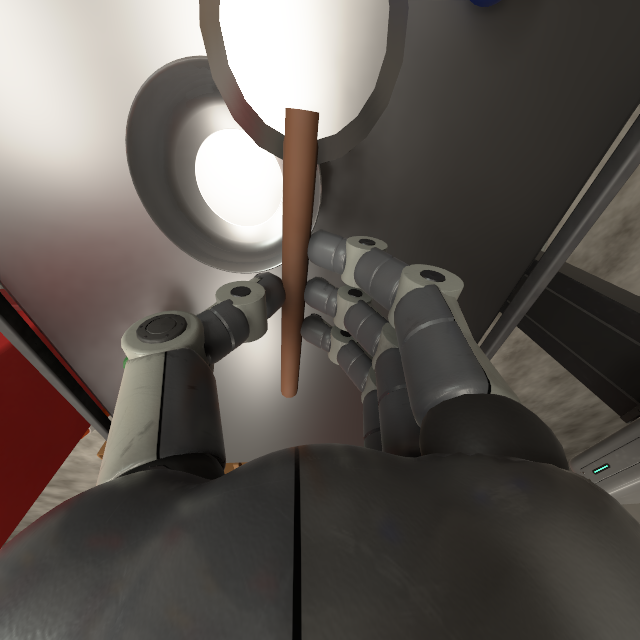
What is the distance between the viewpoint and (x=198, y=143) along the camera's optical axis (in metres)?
0.245

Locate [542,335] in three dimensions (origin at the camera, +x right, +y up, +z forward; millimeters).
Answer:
(737, -51, 778)

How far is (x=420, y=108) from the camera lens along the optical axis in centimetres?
24.5

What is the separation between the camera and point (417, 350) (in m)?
0.066

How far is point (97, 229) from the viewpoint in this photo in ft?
0.971

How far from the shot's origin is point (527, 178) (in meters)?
0.292

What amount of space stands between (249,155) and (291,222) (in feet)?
0.641

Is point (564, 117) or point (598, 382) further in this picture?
point (598, 382)

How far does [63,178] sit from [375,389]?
1.297 feet

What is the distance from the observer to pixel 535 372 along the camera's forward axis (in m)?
1.976

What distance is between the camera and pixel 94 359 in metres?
0.429

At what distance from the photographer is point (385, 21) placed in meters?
0.083

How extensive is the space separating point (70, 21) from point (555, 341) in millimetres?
1138

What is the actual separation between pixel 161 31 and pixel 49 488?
14.904 ft

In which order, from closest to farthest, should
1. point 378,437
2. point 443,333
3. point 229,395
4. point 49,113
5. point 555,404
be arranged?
point 443,333
point 378,437
point 49,113
point 229,395
point 555,404

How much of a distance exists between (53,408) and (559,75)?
1932mm

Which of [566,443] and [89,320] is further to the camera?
[566,443]

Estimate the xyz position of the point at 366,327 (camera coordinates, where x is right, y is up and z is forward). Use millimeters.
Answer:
(24, -4, 120)

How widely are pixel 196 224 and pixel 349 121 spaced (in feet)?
0.802

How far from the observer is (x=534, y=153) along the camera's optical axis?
0.907ft

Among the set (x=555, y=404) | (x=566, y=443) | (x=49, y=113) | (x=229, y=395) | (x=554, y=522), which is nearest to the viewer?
(x=554, y=522)

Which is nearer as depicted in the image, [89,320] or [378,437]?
[378,437]

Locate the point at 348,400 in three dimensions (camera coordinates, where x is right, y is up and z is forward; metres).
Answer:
(0.068, -0.193, 0.562)
